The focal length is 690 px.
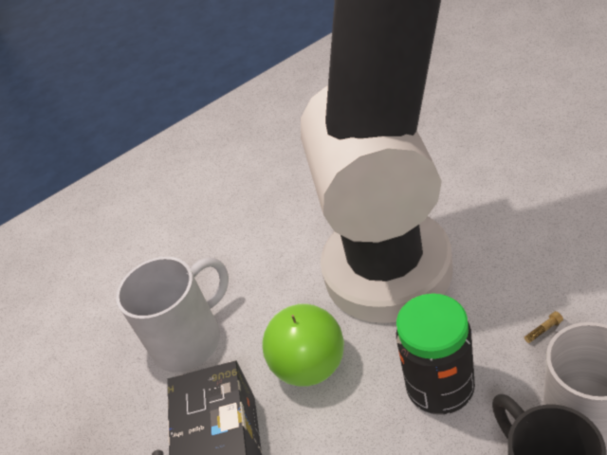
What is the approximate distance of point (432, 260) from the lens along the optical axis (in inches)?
27.73

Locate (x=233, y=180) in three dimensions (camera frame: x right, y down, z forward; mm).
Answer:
(-92, -62, 917)

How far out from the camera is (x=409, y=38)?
51.4 cm

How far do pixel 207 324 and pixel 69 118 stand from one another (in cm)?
208.8

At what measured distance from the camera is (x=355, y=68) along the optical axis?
1.761ft

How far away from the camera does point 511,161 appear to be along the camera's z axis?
0.832 m

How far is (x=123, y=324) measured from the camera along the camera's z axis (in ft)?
2.559

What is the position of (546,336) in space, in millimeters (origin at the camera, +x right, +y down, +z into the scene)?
(233, 105, 654)

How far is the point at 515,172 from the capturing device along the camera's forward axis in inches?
32.15

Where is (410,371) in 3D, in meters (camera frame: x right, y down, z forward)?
(0.091, 0.122, 0.585)

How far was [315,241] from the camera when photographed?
80.8 cm

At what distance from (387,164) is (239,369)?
0.232 m

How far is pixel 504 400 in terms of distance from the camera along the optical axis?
543 millimetres

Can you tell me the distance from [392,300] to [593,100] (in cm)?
41.9

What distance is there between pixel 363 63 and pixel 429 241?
0.255m

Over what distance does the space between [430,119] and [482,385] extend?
408mm

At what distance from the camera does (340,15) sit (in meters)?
0.525
